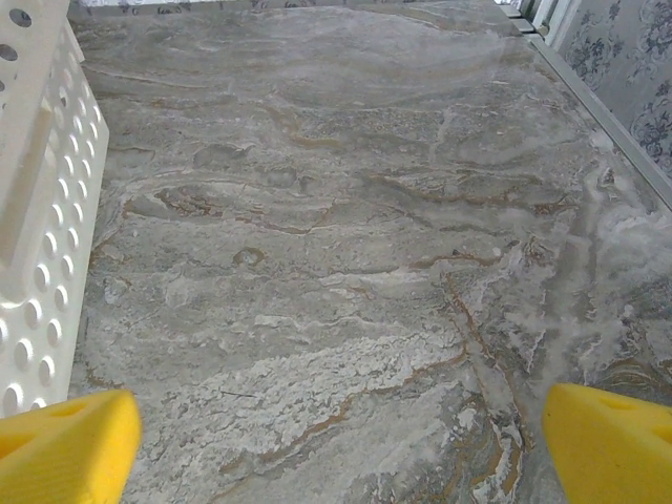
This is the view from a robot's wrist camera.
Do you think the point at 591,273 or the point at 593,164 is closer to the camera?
The point at 591,273
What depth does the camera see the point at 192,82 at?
287 millimetres
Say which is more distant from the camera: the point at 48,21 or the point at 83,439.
The point at 48,21
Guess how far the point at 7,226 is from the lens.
116 millimetres
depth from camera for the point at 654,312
188 millimetres
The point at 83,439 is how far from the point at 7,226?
75 millimetres
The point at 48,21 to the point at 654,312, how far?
292 millimetres
